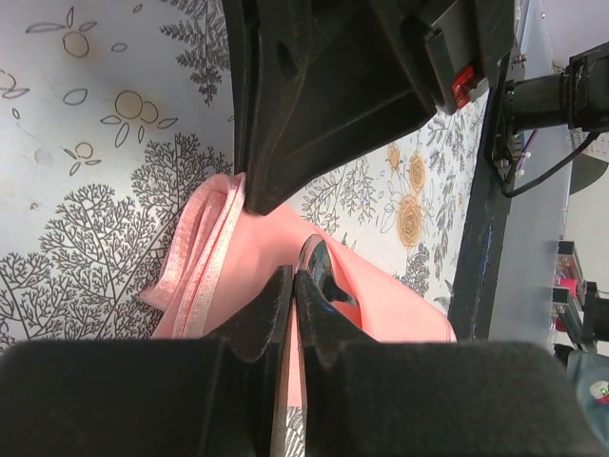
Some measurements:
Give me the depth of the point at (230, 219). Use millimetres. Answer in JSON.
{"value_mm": 147}

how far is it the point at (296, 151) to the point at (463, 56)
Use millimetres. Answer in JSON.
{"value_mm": 60}

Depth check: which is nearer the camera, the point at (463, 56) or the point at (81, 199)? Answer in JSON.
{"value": "point at (463, 56)"}

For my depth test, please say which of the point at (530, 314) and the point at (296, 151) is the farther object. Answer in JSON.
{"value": "point at (530, 314)"}

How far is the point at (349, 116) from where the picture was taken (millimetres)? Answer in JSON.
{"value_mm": 124}

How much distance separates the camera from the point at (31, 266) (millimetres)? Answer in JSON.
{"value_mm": 117}

